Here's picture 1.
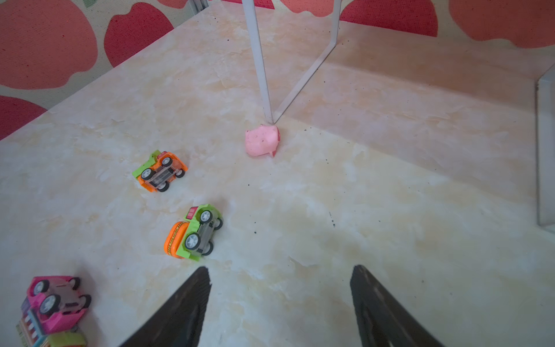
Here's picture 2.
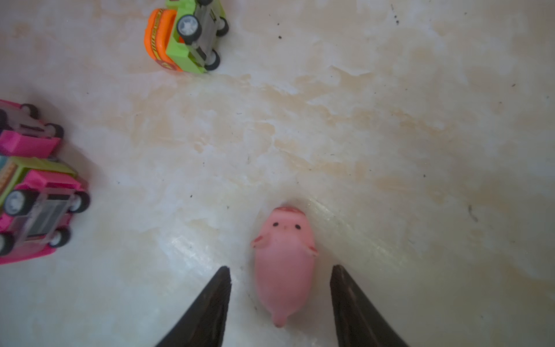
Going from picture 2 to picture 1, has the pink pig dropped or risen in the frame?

Risen

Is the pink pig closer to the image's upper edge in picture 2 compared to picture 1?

No

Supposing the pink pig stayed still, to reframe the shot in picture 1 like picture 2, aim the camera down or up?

Up

